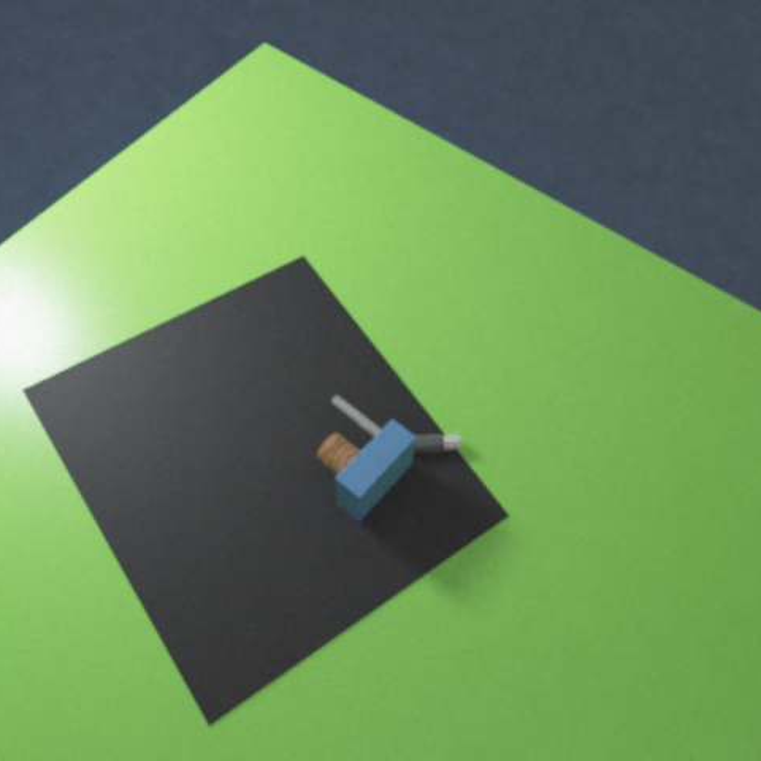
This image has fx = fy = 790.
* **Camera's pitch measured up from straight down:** 30 deg
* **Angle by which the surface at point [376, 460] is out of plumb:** 90 deg
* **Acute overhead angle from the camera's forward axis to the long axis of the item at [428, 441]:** 82 deg
